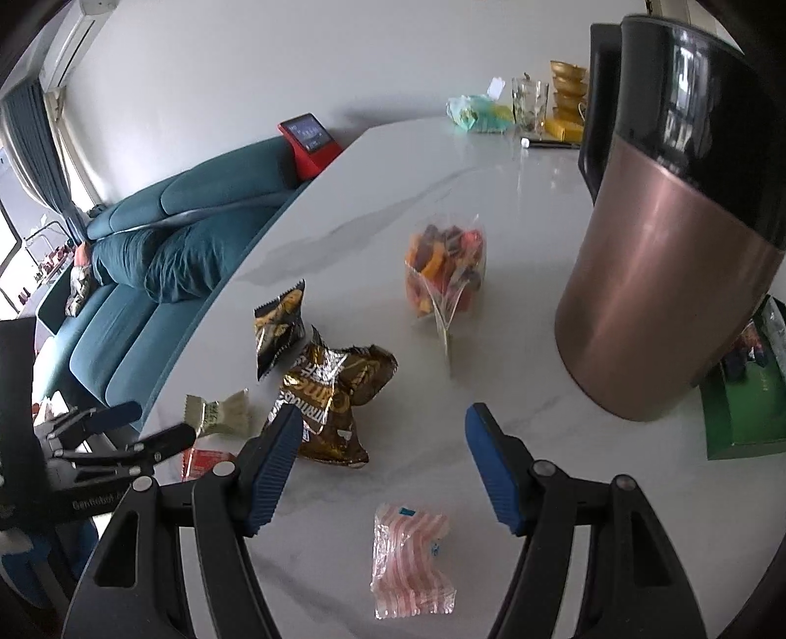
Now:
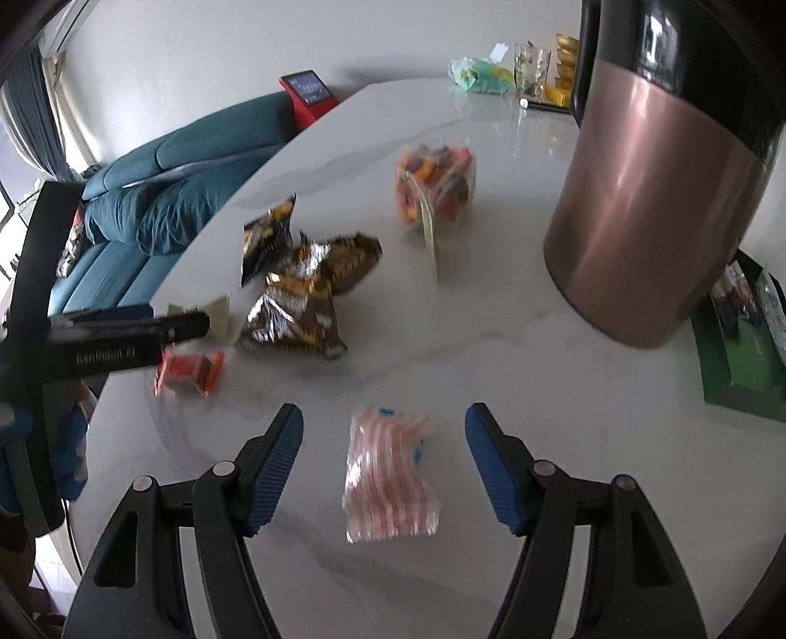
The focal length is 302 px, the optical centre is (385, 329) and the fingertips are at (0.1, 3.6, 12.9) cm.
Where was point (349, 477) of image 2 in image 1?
[376, 567]
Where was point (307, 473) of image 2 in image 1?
[339, 564]
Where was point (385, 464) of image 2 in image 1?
[407, 558]
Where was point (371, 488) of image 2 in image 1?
[396, 577]
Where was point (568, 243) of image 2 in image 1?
[577, 326]
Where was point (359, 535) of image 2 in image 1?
[386, 613]
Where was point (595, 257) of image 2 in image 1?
[603, 341]
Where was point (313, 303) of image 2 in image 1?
[333, 416]
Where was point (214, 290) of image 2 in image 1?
[231, 384]
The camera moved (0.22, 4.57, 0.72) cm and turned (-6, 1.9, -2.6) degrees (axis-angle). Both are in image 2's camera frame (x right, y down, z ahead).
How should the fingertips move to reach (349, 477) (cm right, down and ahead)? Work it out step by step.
Match in image 1: (376, 567)
Lens distortion: too large to triangulate
Depth ≈ 13.5 cm
Right of the camera ≈ -1.8 cm
Down from the camera ≈ 7.3 cm
Offset = (right, down, depth) − fingertips = (-1.8, 7.3, 13.5) − (0.1, 3.6, 12.9) = (-1.9, 3.7, 0.6) cm
Would closing now pinch that exact spot? no
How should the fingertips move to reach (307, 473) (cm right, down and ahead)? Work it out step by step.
Match in image 1: (339, 564)
Lens distortion: too large to triangulate
Depth ≈ 14.6 cm
Right of the camera ≈ -4.2 cm
Down from the camera ≈ 7.8 cm
Offset = (right, down, depth) − fingertips = (-4.2, 7.8, 14.6) − (0.1, 3.6, 12.9) = (-4.3, 4.2, 1.7) cm
Would closing now pinch that exact spot? no
